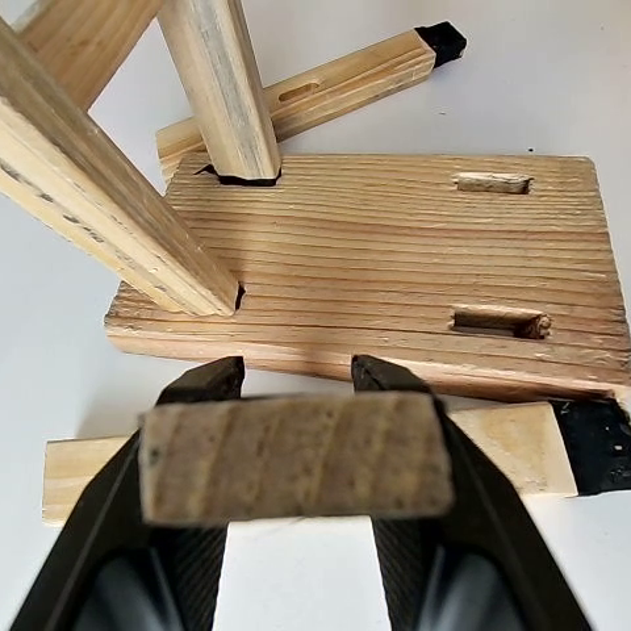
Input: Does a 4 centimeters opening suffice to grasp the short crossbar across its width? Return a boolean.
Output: True
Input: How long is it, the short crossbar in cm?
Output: 4.5 centimeters
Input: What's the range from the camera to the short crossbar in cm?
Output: 5.7 centimeters
